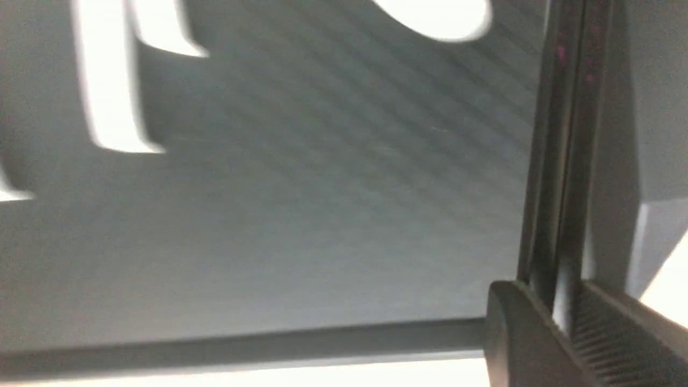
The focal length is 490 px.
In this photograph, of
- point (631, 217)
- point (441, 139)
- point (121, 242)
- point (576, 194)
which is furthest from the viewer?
point (121, 242)

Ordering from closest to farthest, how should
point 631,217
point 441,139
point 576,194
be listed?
point 576,194 → point 631,217 → point 441,139

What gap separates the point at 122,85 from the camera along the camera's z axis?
23.7 cm

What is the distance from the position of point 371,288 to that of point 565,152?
0.507 ft

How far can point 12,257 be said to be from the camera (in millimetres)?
273

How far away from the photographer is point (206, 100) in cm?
23.2

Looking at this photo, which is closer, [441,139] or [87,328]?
[441,139]

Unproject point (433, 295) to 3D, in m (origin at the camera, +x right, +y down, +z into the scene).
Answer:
(0.044, 0.049, 0.240)

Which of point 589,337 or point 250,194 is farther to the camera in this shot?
point 250,194

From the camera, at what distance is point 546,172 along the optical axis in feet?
0.35

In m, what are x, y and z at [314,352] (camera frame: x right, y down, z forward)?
(-0.016, 0.080, 0.252)

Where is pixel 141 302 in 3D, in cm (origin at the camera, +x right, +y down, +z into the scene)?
(-11.1, 5.8, 26.8)

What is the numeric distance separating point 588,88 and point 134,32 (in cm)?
20.4

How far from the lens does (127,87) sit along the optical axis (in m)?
0.24

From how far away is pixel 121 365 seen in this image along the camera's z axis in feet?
0.90

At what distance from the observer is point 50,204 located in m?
0.26

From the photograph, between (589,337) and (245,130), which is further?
(245,130)

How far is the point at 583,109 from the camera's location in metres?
0.10

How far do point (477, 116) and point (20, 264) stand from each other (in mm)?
258

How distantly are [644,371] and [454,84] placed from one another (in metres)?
0.15

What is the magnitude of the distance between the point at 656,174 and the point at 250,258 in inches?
7.14

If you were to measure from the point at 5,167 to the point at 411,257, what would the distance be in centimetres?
21.9

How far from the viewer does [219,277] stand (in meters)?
0.26
